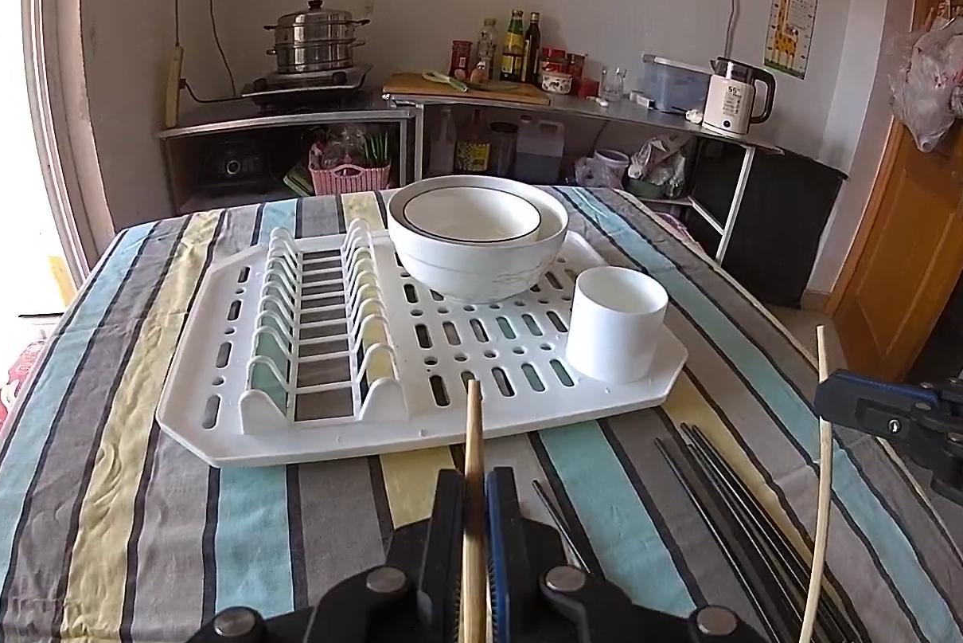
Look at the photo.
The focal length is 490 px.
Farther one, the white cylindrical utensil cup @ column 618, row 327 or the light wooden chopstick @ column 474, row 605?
white cylindrical utensil cup
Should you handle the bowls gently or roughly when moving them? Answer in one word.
Gently
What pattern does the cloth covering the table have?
It has stripes in grey, light blue, yellow and black.
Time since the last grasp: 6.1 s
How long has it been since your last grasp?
It has been 6.1 s since the last grasp.
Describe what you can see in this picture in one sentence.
In a kitchen, a table holds a white rack with bowls and a cup on it, dark chopsticks lie beside it, and grippers hold pale wooden sticks in front of a counter with a kettle and a steamer pot.
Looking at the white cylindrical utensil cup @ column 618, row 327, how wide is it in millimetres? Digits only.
64
